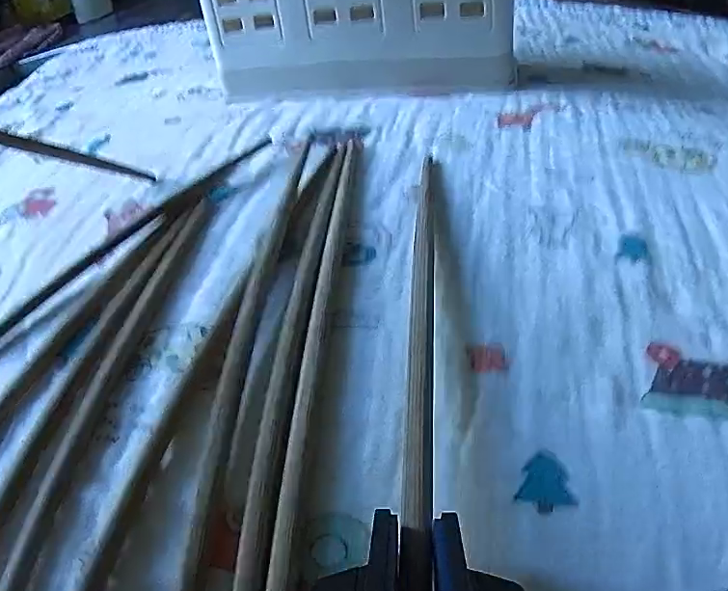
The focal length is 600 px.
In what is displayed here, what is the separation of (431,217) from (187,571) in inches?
6.28

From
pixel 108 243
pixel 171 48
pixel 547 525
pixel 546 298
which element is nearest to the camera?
pixel 547 525

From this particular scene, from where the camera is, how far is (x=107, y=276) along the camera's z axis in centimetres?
23.1

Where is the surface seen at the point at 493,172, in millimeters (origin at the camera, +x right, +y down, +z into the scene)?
(57, -56, 260)

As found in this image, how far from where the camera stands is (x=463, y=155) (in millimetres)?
273

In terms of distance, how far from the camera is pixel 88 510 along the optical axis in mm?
153

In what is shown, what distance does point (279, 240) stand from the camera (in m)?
0.226

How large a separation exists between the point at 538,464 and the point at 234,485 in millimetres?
82

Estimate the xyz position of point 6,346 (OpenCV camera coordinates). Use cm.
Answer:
(-15.0, 1.6, 21.6)

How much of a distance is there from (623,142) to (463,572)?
0.815 ft

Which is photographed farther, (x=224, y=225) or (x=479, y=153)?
(x=479, y=153)

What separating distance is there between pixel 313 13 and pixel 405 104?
0.079 m

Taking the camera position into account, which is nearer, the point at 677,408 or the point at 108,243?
the point at 677,408

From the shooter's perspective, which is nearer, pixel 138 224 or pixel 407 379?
pixel 407 379

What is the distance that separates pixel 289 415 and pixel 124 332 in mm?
77

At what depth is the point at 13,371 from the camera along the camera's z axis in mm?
205

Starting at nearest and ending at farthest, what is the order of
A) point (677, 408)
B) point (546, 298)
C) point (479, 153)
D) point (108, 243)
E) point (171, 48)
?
1. point (677, 408)
2. point (546, 298)
3. point (108, 243)
4. point (479, 153)
5. point (171, 48)

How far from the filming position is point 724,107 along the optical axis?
31.7cm

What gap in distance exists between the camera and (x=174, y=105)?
1.257ft

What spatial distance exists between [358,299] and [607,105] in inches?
8.34

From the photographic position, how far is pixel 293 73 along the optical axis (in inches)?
13.86

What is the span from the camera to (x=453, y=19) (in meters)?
0.312

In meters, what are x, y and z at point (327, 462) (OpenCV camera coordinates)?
(-0.010, 0.045, 0.157)
